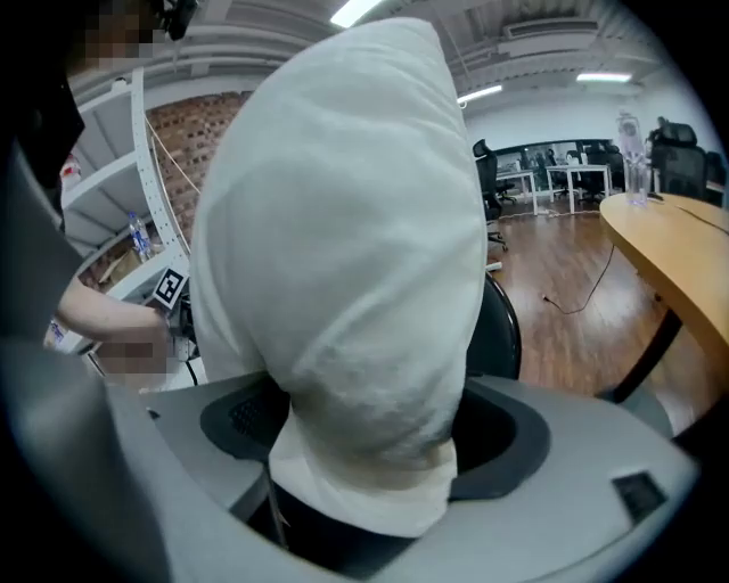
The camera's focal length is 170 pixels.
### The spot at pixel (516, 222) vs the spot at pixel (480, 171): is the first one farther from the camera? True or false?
true

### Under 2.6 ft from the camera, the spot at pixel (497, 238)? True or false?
false

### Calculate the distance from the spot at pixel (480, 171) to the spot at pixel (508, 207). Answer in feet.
roughly 7.3 ft

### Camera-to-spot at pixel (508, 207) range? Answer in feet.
Roughly 9.1 ft.

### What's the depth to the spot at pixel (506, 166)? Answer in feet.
Estimated at 8.6 ft.

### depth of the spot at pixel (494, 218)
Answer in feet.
It's about 4.9 ft away.

